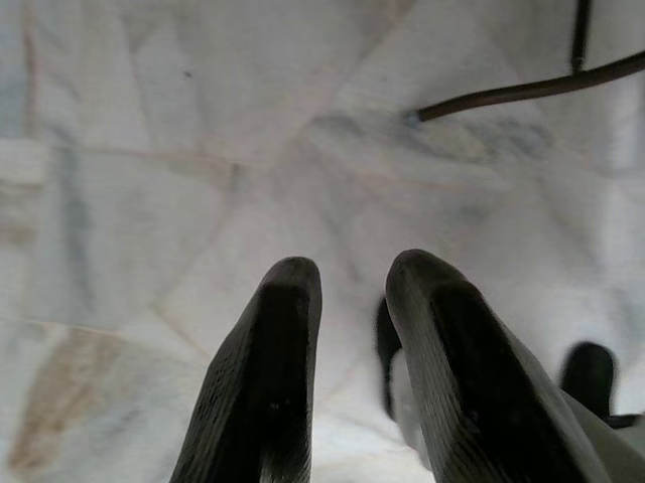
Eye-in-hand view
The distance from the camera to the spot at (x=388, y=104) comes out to 68.0 centimetres.
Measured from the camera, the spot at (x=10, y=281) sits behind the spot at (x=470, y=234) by 10.2 centimetres.
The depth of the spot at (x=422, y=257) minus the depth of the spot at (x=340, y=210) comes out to -57.2 centimetres.
